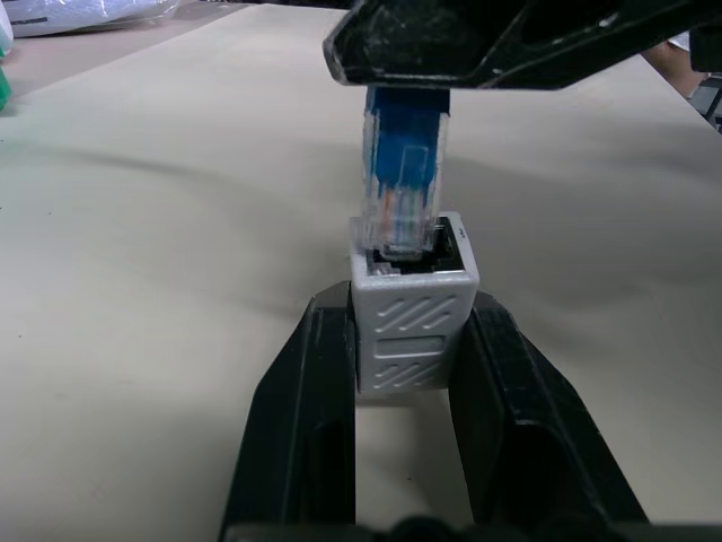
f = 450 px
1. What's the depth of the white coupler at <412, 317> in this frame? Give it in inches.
about 3 in
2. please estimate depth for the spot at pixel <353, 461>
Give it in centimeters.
about 6 cm
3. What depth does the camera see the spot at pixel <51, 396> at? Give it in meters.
about 0.10 m
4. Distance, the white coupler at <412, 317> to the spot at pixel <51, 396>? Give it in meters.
about 0.09 m
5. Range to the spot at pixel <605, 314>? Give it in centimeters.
about 13 cm
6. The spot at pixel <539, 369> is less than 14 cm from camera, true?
yes
